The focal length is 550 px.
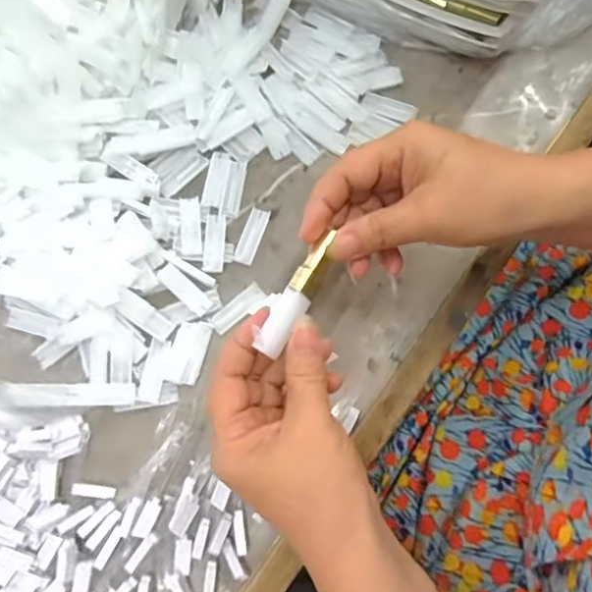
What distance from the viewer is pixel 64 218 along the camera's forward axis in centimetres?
36.7

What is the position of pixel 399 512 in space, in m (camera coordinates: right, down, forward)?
(0.077, 0.161, 0.409)

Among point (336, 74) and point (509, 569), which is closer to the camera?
point (509, 569)

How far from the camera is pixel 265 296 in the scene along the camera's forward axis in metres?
0.381

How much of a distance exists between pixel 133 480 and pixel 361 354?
0.170 meters

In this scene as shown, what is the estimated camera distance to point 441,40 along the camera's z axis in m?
0.407

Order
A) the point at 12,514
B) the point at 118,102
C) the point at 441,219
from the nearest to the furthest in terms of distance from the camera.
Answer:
the point at 441,219
the point at 12,514
the point at 118,102

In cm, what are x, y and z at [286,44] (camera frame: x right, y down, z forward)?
(-0.7, -19.0, 41.7)

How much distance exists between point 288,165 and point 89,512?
0.890ft

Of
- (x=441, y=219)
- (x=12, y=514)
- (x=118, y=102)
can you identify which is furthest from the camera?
(x=118, y=102)

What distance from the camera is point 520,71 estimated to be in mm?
417

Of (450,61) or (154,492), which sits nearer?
(154,492)

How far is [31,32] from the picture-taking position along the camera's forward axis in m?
0.371

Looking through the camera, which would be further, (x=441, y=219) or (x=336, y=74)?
(x=336, y=74)

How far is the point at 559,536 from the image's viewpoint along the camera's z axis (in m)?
0.262

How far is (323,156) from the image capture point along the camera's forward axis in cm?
40.5

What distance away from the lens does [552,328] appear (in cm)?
40.6

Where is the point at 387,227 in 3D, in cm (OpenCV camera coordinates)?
(4.6, -3.5, 27.8)

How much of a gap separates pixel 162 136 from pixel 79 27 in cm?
8.7

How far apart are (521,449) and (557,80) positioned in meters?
0.273

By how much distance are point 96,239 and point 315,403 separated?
0.200 m

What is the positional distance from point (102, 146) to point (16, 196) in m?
0.068

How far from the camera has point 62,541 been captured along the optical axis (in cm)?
34.1
